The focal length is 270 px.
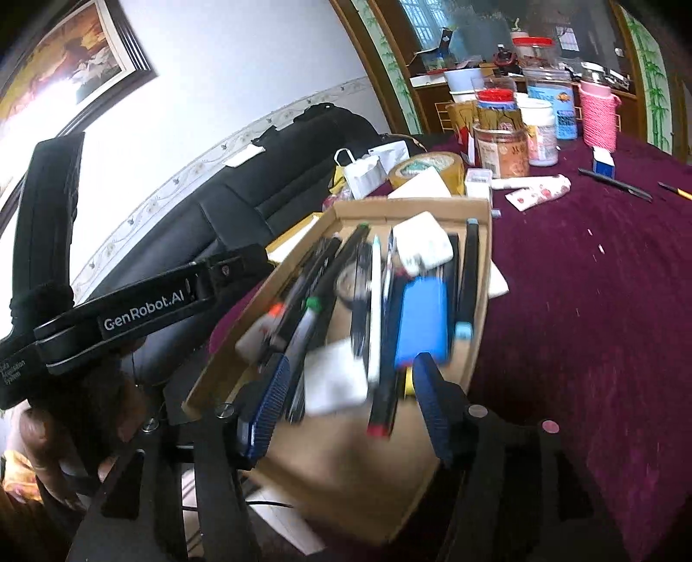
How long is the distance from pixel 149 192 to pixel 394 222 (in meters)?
1.22

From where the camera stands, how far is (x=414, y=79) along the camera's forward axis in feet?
3.50

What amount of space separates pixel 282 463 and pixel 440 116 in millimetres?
1573

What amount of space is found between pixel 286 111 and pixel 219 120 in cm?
39.2

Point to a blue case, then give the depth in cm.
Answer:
[424, 320], 17.4 cm

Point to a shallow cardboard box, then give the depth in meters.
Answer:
(411, 205), 0.290 meters

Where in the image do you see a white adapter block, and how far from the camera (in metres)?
(424,242), 0.221 metres

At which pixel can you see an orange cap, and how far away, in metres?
(276,309), 0.261 metres

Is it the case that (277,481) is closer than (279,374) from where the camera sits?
No

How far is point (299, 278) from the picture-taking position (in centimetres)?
26.9

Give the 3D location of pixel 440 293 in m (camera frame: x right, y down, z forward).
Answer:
(0.066, 0.001, 0.184)

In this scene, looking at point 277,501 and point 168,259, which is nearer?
point 277,501

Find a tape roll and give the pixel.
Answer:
(427, 162)

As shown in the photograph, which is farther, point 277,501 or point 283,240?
point 283,240

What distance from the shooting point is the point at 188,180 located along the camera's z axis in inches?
40.62

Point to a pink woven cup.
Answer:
[599, 117]

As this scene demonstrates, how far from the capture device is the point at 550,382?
0.451 ft

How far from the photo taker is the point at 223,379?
227 mm

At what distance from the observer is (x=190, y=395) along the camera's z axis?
196 mm

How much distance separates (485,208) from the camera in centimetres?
24.2

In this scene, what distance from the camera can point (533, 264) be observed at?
0.687 ft

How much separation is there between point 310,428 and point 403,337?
9.6cm

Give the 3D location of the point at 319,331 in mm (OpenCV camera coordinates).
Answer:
(-25, 35, 233)
